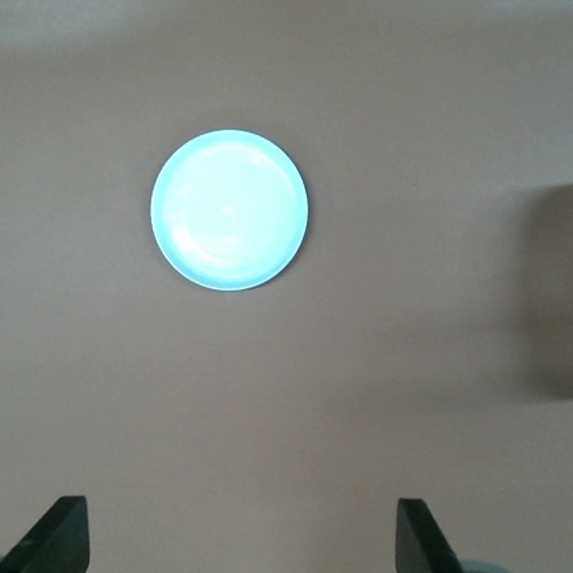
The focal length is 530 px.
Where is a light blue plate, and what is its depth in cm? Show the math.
Location: (230, 206)
Edge pixels: (229, 130), (229, 289)
Size in the image = 289 − 130 = 159 px
Real size ≈ 18.5 cm
Distance = focal length × real size ÷ size in the image = 530 × 18.5 ÷ 159 = 61.7 cm
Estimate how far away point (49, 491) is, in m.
0.679
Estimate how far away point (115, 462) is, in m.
0.671
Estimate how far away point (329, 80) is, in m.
0.611
